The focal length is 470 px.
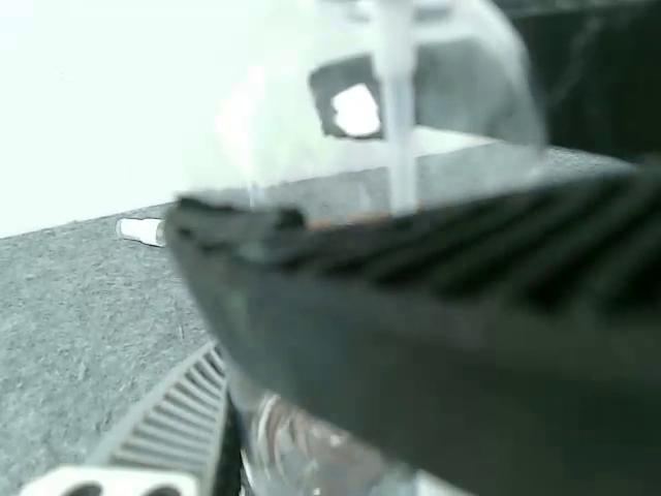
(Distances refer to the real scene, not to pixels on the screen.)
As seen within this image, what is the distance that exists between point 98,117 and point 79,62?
46 mm

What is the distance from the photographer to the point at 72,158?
41.7cm

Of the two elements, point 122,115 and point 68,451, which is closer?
point 68,451

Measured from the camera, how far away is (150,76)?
15.97 inches

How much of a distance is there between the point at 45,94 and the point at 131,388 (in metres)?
0.261

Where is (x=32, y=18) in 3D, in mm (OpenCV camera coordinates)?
(-223, -177, 348)

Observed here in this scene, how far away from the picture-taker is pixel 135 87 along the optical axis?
1.330ft

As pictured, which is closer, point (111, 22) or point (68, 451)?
point (68, 451)

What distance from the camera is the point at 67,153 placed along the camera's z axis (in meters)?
0.413

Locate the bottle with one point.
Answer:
(392, 115)

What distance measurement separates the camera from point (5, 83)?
36.5cm

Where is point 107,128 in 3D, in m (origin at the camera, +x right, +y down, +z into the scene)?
(-0.197, -0.112, 0.415)

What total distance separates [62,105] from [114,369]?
9.44 inches

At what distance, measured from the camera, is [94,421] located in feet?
0.851

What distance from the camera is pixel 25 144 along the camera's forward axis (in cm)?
39.6

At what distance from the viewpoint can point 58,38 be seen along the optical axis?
36.2 cm
